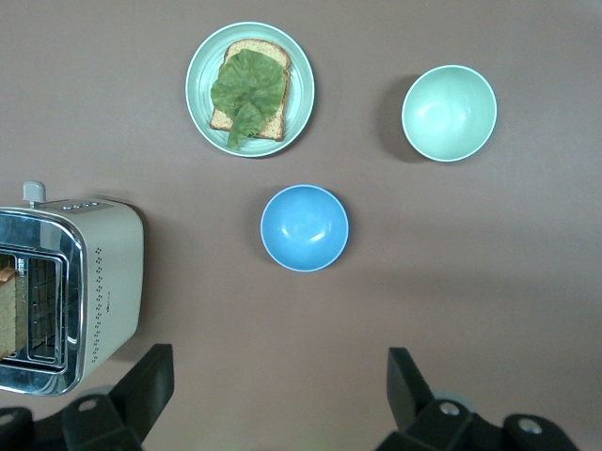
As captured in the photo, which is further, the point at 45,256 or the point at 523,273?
the point at 523,273

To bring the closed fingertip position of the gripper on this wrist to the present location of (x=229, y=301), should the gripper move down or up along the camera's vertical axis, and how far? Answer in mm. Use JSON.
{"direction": "down", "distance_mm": 64}

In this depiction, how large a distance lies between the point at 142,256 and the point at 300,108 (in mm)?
356

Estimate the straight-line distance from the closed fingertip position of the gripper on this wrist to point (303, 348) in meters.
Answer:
0.505

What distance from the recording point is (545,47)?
551 millimetres

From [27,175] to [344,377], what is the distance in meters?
0.653

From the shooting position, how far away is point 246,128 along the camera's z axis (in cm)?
55.3

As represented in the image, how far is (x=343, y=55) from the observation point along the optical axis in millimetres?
566

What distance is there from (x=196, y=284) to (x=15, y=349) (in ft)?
0.846

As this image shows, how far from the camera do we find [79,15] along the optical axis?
1.875ft

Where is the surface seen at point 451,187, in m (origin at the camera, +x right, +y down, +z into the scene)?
(0.241, -0.069, 0.591)

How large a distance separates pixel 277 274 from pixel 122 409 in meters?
0.517

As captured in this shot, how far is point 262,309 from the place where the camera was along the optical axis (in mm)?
640

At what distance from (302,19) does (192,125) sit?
0.240m

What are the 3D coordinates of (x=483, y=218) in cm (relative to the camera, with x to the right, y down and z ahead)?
(29.6, -1.8, 59.6)

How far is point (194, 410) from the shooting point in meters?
0.677

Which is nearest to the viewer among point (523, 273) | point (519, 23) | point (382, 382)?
point (519, 23)

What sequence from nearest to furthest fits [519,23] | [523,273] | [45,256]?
[45,256] < [519,23] < [523,273]

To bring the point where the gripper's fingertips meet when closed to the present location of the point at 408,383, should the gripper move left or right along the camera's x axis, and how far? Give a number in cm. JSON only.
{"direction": "right", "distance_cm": 4.5}

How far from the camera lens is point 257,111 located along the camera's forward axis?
1.789 ft

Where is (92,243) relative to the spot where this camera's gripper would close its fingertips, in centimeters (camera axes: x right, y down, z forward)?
(-26.6, -4.4, 30.9)

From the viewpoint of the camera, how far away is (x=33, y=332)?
484mm

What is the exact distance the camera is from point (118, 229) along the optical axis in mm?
537

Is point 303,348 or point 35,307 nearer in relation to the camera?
point 35,307

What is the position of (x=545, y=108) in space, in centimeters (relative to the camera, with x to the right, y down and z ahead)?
(37.7, -19.0, 56.5)

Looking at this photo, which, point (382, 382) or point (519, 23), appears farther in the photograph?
point (382, 382)

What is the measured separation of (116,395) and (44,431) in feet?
0.064
